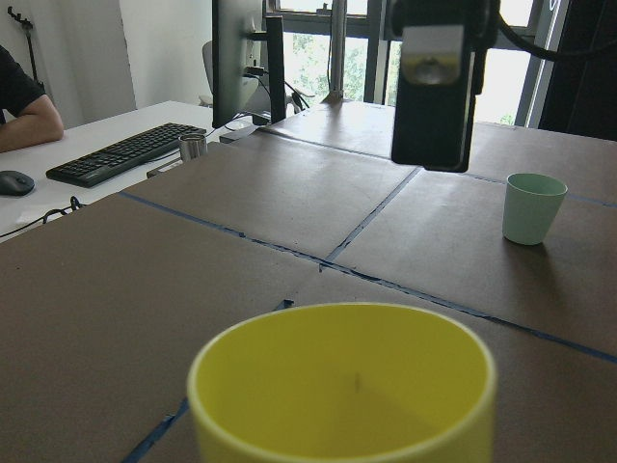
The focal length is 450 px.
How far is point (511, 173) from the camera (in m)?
0.859
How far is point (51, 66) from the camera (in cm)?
220.5
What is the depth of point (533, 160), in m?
0.919
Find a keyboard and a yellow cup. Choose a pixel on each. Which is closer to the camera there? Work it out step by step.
Keyboard: at (125, 154), depth ≈ 110.7 cm
Yellow cup: at (341, 383), depth ≈ 13.3 cm
Comparison: 13.3 < 110.7
Answer: yellow cup
